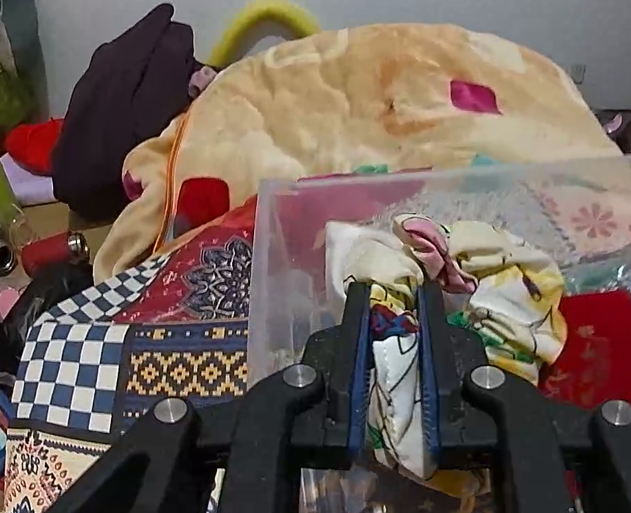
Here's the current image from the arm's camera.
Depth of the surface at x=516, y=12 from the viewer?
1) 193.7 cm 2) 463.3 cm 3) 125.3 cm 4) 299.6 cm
3

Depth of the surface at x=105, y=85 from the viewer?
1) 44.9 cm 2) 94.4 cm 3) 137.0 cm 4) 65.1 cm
4

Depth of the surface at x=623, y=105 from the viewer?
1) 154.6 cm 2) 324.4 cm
1

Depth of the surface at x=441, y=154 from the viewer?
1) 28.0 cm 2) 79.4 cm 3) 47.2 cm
3

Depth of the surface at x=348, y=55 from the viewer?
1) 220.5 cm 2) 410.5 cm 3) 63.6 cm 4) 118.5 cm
3

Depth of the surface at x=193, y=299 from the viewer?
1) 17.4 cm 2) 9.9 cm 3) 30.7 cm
3

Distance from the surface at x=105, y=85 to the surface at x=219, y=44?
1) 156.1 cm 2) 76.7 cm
2

